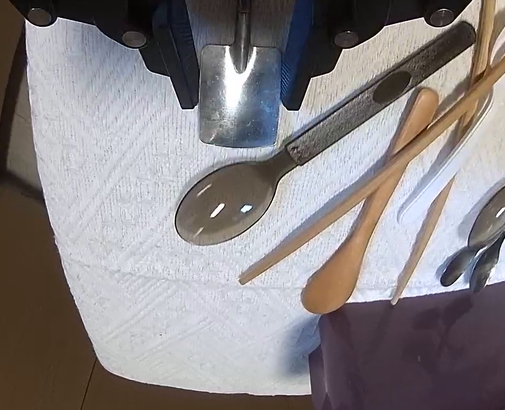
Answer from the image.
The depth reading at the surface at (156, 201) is 0.154 metres.
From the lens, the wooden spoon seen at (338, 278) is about 0.177 metres away.
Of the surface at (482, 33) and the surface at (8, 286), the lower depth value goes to the surface at (482, 33).
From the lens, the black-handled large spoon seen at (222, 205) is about 0.144 metres away.
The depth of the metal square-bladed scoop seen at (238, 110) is 0.120 metres.
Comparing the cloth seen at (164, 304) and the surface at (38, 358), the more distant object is the surface at (38, 358).
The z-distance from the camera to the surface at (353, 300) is 0.201 metres.
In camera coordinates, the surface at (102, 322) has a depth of 0.214 metres.
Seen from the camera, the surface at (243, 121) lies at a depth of 0.122 metres.
